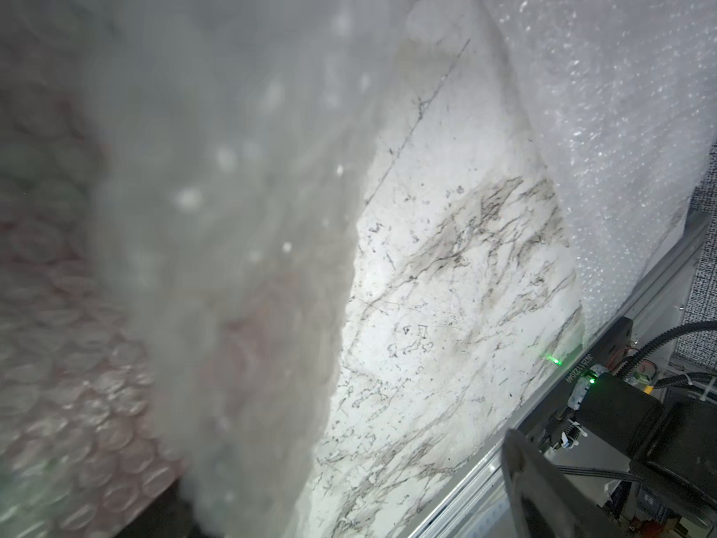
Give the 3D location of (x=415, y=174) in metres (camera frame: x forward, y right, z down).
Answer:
(0.149, 0.029, -0.044)

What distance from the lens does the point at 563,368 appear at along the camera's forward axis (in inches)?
12.05

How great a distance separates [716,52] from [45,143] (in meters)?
0.470

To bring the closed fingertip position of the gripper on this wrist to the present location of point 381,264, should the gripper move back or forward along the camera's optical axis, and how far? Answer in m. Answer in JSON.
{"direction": "forward", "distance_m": 0.061}

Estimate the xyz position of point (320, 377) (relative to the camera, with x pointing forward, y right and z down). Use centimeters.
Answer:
(15.8, -2.0, 5.4)

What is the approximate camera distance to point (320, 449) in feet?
0.568

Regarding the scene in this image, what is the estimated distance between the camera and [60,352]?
0.328 feet

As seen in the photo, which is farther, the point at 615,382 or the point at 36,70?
the point at 615,382

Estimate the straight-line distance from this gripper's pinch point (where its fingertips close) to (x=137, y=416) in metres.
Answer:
0.090

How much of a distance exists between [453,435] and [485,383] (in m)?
0.048

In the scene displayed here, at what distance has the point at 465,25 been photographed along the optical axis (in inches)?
5.44

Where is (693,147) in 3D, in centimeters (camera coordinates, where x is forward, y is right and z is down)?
(30.0, 34.3, -11.6)

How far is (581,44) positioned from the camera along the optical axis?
6.99 inches

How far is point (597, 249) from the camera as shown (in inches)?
10.48

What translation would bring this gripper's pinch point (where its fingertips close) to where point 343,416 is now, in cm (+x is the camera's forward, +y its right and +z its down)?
(8.0, -1.1, 2.9)

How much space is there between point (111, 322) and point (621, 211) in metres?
0.369

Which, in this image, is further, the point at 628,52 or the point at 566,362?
the point at 566,362

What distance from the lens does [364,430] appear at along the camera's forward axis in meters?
0.187

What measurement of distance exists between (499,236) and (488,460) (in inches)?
8.70

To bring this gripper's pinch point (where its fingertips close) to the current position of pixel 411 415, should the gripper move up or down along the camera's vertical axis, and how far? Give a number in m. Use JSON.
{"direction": "down", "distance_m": 0.043}

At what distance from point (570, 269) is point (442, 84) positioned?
0.199 m

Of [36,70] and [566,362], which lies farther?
[566,362]

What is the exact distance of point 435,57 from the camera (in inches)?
5.35

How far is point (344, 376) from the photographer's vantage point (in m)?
0.166

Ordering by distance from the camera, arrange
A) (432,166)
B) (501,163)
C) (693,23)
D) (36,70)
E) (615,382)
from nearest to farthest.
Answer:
(36,70) → (432,166) → (501,163) → (693,23) → (615,382)

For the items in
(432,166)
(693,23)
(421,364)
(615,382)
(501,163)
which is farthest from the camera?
(615,382)

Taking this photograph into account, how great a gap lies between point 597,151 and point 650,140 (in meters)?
0.086
